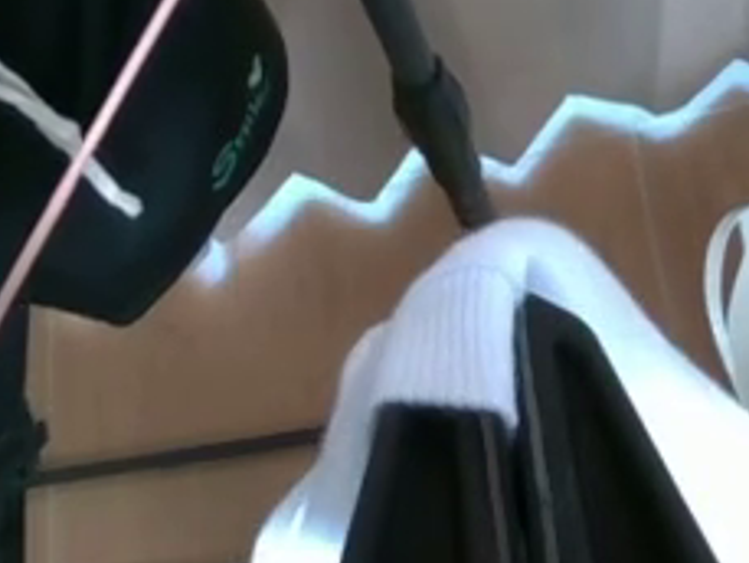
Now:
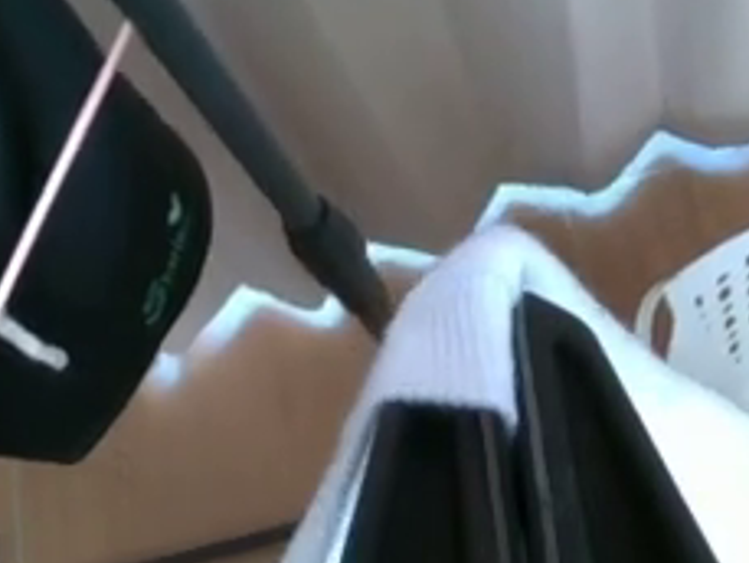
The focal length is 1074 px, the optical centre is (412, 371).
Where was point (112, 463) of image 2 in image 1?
[149, 349]
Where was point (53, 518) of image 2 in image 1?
[87, 401]
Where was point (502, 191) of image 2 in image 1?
[569, 102]
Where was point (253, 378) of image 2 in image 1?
[297, 275]
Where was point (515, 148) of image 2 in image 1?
[589, 61]
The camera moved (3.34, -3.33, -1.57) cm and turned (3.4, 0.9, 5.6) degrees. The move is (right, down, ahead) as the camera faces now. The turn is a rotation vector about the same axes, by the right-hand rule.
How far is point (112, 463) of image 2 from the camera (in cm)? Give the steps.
In image 1: (149, 349)
Lens distortion: small
Without the rotation = (149, 349) rotated by (-3.4, -0.9, -5.6) degrees = (133, 439)
Parallax in y = 439 − 463 = -24 px
Pixels from centre = 439 − 371 = 68 px
Depth = (focal length × move down − pixels from centre × move ahead) ÷ parallax = (1074 × (-3.33) − 68 × (-1.57)) ÷ (-24) = (-3576.42 − (-106.76)) ÷ (-24) = -3469.66 ÷ (-24) = 144.6 cm
